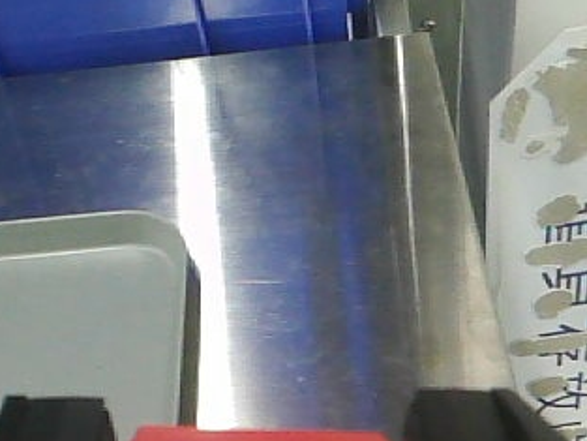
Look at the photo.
Q: How far into the scene is the surface at (x=385, y=430), counting from the camera?
A: 0.368 meters
Q: Is the surface at (x=173, y=372) less than 0.3 meters out from the lens? True or false?
A: False
Q: Need to know if the surface at (x=299, y=261) is further from the camera than the surface at (x=225, y=40). True or false?
A: False
Q: Distance of the surface at (x=194, y=310) from the lens?
A: 0.420 meters
Q: Can you tell if the surface at (x=2, y=267) is more than 0.89 meters away from the camera? True or false?
A: False
Q: How far does the surface at (x=327, y=244) lie from the point of view of this shot?
A: 0.441 meters
Q: Measure the straight-line distance from the surface at (x=2, y=267) to the surface at (x=385, y=430).
A: 0.206 meters
Q: Calculate the distance from the surface at (x=327, y=244) to the surface at (x=194, y=310).
A: 0.071 meters
